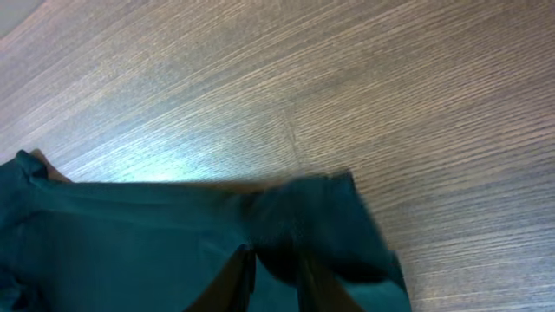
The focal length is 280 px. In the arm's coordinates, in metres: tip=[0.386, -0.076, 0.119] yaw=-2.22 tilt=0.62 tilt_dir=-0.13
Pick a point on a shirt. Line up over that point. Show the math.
Shirt: pixel (313, 216)
Going straight down, the gripper lands at: (331, 217)
Gap right in the picture ≈ -0.013 m
Gap up in the picture ≈ 0.001 m
Picture right, in the arm's axes = (cos(yaw), sin(yaw)) = (cos(-2.22), sin(-2.22)) = (-0.605, -0.797)
Picture up, in the arm's axes = (-sin(yaw), cos(yaw)) = (0.797, -0.605)
Move = gap right × picture right + gap up × picture up = -0.013 × (-0.605, -0.797) + 0.001 × (0.797, -0.605) = (0.009, 0.010) m
Goal = tip + move = (0.386, -0.076) + (0.009, 0.010) = (0.395, -0.066) m
Distance to move = √(0.009² + 0.010²) = 0.013 m
Already lined up (within 0.02 m)? 0.013 < 0.02, so yes
